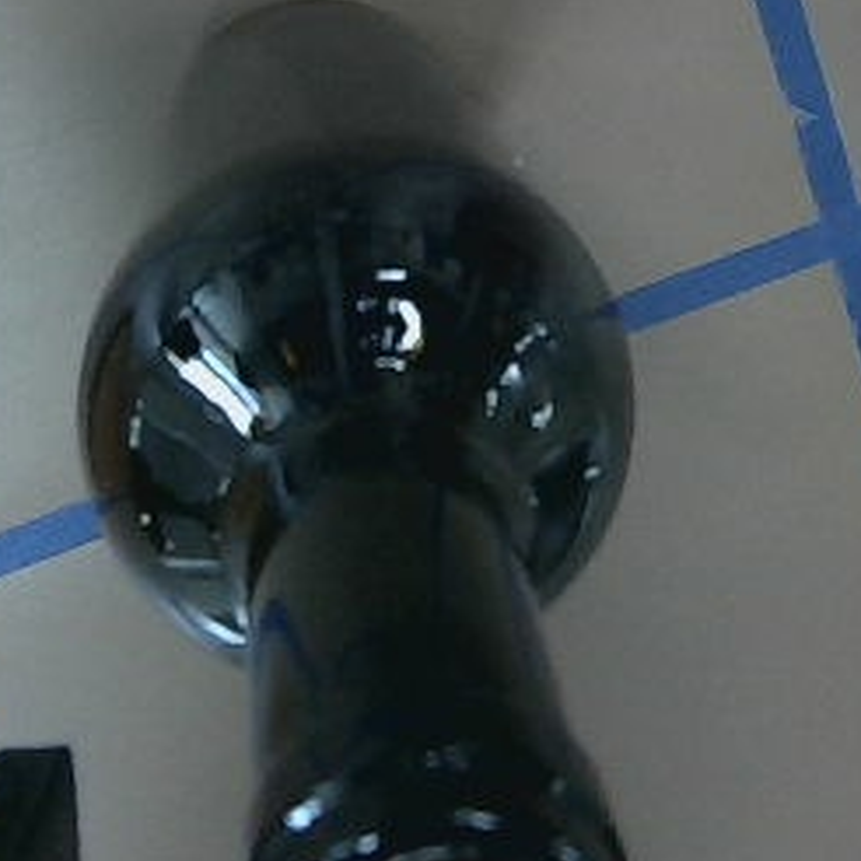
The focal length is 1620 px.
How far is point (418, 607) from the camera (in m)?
0.142
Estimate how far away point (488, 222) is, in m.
0.202
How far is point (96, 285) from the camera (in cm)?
35.8
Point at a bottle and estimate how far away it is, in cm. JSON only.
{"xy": [355, 379], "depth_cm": 18.6}
